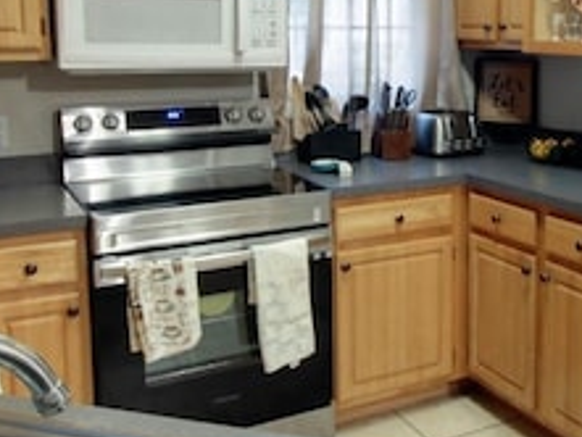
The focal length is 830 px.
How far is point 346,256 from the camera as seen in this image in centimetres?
293

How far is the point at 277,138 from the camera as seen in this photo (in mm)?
3383

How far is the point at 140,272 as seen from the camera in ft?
8.55

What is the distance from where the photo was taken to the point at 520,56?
3510mm

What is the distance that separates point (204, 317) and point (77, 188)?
69cm

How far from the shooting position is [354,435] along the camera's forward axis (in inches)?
121

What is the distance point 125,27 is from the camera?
2.81 meters

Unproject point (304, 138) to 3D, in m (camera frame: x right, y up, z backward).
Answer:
(0.06, 0.33, -3.37)

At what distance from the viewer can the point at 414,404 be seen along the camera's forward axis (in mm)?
3253

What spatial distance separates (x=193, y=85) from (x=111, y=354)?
3.71 ft

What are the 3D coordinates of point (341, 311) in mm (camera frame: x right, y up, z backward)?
(189, -321, -2973)

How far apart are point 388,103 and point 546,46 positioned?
778mm

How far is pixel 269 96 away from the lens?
3.34 metres

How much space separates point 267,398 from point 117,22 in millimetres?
1330

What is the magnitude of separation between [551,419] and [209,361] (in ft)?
3.76

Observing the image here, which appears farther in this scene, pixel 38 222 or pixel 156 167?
pixel 156 167

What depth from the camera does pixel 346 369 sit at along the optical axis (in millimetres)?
3023

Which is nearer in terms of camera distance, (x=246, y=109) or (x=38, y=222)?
(x=38, y=222)

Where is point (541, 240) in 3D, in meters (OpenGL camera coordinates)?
(0.84, -0.08, -2.69)

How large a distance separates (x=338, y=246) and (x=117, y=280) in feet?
2.43
